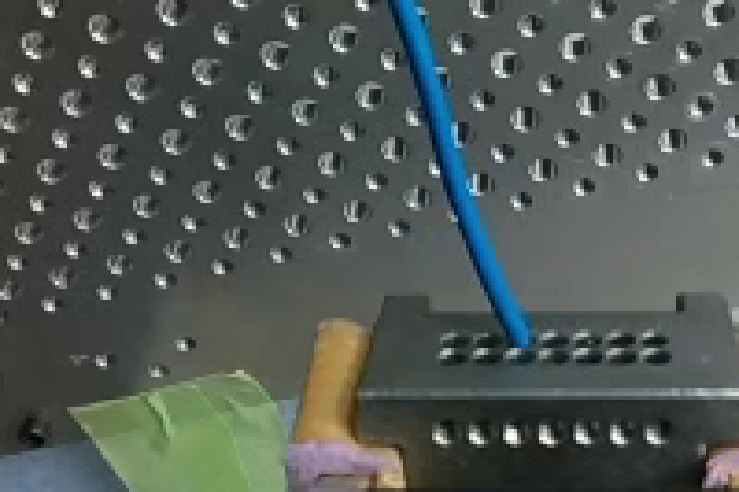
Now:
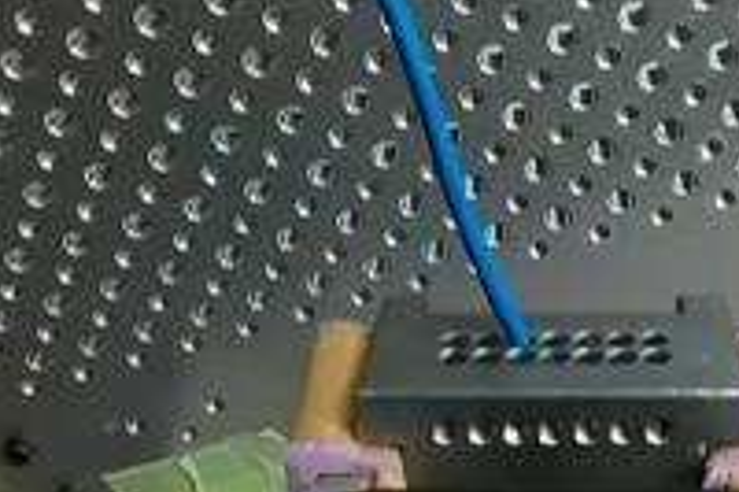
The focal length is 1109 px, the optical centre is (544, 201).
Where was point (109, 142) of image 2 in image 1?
[87, 69]
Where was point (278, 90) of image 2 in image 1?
[264, 24]
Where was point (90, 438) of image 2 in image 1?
[57, 370]
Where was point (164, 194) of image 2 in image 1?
[142, 125]
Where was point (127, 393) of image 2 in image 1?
[96, 327]
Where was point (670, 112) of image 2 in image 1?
[662, 68]
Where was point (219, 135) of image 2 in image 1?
[200, 67]
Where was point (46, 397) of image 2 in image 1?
[13, 326]
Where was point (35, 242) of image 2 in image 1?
[7, 168]
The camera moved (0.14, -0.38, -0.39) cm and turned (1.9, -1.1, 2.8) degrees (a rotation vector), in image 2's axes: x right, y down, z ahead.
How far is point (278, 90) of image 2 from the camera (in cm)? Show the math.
In image 1: (264, 24)
Lens distortion: small
Corrected for the turn = (264, 24) rotated by (-1.9, 1.1, -2.8) degrees = (280, 75)
Shift in y = 75 - 90 = -15 px
Pixels from centre = 75 - 201 = -126 px
Depth = (focal length × move down - pixels from centre × move ahead) / shift = (1109 × (-0.38) - (-126) × (-0.39)) / (-15) = (-421.42 - 49.14) / (-15) = -470.56 / (-15) = 31.4 cm
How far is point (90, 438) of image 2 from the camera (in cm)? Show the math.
In image 1: (57, 370)
Lens distortion: small
Corrected for the turn = (57, 370) rotated by (-1.9, 1.1, -2.8) degrees = (89, 429)
Shift in y = 429 - 438 = -9 px, too small to triangulate
Depth ≈ 38.9 cm
